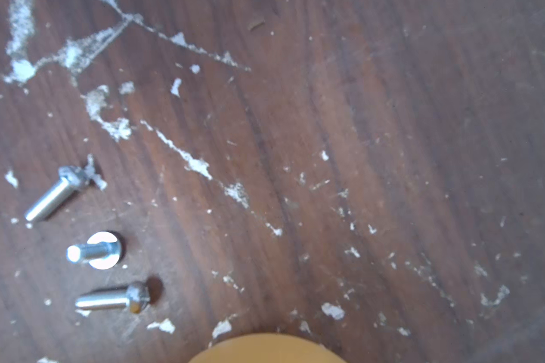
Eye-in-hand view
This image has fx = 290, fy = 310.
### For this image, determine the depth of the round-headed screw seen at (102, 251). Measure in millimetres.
Approximately 98 millimetres

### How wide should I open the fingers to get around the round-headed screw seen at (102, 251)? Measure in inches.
Approximately 0.4 inches

